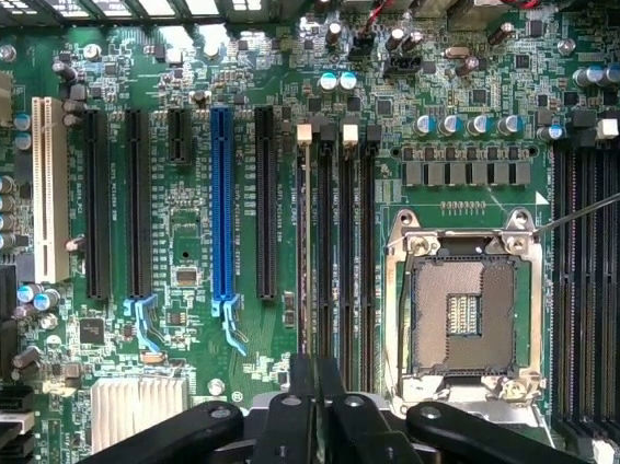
From the viewpoint of someone facing the lens, which side is the ribbed aluminium heatsink at (131, 404) on when compared to the square CPU socket at (466, 316), right or left?
right
Which way, right or left in the image, would the ribbed aluminium heatsink at (131, 404) be shoved if the square CPU socket at (466, 316) were pushed straight into it?
left
